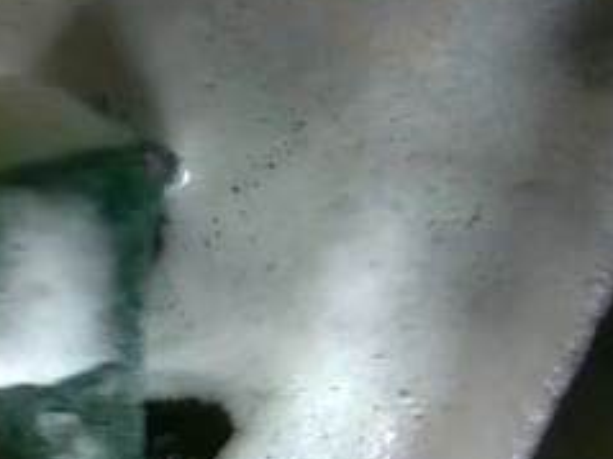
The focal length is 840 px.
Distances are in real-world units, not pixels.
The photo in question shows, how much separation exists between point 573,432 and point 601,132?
0.047 meters

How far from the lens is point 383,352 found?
0.149m

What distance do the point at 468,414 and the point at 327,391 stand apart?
0.95 inches

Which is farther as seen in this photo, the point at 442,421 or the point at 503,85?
the point at 442,421

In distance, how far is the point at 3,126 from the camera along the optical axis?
10.1 cm

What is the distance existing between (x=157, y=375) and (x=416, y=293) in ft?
0.158

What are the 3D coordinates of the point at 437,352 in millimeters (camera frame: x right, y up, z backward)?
(21, -21, -148)

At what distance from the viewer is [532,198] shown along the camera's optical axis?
13.7 centimetres

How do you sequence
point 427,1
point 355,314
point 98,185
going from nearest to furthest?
point 98,185
point 427,1
point 355,314

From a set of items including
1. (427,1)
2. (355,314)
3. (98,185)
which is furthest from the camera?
(355,314)

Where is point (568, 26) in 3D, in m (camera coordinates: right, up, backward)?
(0.034, 0.027, -0.126)

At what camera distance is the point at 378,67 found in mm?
129

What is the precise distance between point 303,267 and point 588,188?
4.3 cm

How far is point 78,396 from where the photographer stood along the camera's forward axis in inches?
4.07

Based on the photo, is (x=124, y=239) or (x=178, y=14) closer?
(x=124, y=239)

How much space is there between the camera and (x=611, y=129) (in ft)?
0.434

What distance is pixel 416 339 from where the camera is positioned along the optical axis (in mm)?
147

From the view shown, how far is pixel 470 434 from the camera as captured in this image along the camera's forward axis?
6.09 inches

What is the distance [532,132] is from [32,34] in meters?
0.076

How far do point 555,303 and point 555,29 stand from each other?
0.140 ft

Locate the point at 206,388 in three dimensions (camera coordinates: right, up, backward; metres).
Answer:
(-0.018, -0.029, -0.153)

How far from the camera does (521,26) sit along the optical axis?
0.127 m
